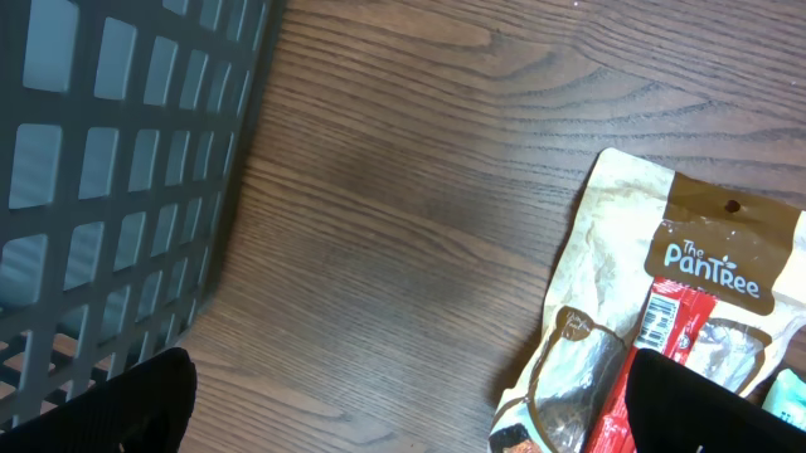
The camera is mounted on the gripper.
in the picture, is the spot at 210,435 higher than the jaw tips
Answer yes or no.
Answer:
No.
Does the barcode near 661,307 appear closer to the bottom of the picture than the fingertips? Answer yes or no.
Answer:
No.
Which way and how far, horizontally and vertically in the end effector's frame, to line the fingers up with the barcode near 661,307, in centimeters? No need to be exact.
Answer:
It's 14 centimeters right and 7 centimeters down in the gripper's frame.
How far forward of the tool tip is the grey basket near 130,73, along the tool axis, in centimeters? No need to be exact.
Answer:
8 centimeters along the approach axis.
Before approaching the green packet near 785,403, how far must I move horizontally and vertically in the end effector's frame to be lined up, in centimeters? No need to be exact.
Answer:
Shift 22 centimeters right and 13 centimeters down.
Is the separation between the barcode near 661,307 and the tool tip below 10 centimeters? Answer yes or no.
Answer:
no
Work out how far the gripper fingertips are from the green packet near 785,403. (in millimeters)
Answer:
Roughly 275 millimeters.
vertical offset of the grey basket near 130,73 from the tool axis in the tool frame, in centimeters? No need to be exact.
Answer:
It's 6 centimeters up.
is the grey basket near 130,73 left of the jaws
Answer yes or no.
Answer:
yes
